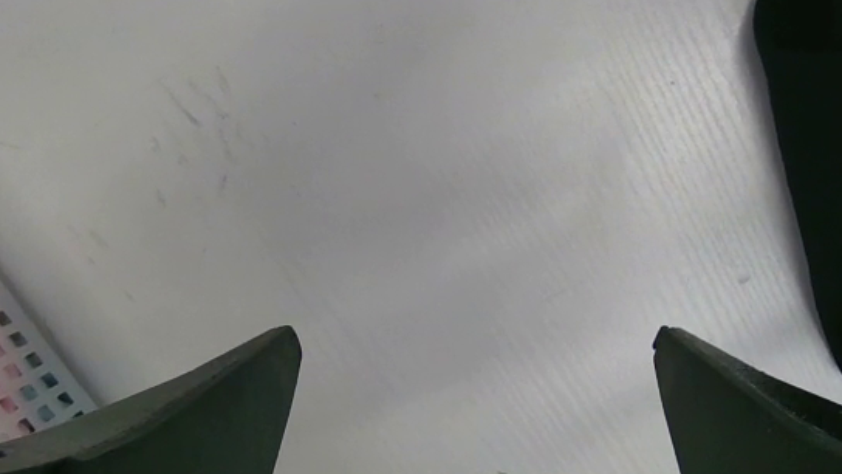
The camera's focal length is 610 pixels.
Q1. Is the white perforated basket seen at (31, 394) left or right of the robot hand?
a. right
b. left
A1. b

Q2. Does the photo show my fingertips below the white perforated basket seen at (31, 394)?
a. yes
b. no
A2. b

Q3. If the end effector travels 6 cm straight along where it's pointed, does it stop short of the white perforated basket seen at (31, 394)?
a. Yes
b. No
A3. b

